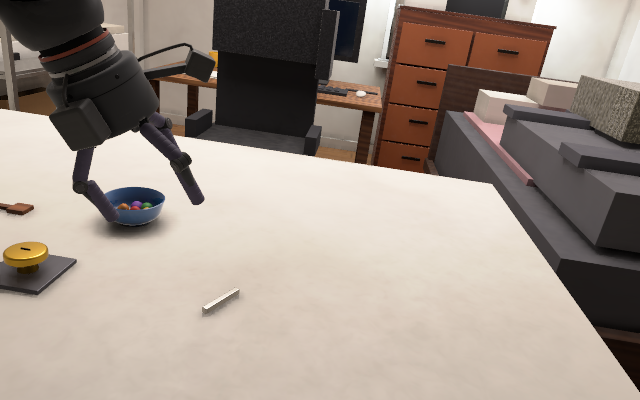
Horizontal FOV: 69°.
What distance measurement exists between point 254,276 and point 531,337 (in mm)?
466

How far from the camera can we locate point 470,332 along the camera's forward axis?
0.74m

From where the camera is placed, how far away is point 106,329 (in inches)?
25.24

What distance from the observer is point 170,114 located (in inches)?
172.54

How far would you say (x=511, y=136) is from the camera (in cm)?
208.5

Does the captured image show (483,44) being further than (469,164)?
Yes

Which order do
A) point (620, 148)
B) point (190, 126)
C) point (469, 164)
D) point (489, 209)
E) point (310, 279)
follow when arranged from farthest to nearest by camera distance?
1. point (469, 164)
2. point (190, 126)
3. point (620, 148)
4. point (489, 209)
5. point (310, 279)

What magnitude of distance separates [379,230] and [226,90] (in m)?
1.45

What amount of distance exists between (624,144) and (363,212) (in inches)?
52.20

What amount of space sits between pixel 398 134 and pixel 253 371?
3.05m

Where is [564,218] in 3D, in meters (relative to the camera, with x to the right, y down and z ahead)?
(0.787, 0.060, 1.502)

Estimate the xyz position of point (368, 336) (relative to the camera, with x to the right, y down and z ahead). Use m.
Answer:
(0.073, 0.204, 0.699)

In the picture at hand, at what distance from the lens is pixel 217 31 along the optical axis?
205.1cm

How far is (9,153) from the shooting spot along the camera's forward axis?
1.20 metres

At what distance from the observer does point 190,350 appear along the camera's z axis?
624 mm

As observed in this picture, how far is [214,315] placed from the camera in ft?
2.29

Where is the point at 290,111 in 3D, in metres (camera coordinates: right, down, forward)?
(-0.142, -0.425, 2.239)

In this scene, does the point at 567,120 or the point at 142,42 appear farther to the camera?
the point at 142,42

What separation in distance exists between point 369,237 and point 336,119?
336.9 centimetres

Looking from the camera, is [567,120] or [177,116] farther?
[177,116]

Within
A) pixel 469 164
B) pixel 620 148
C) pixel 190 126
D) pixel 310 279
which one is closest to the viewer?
pixel 310 279

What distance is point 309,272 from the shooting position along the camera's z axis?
33.30 inches

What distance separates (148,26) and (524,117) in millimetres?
3413
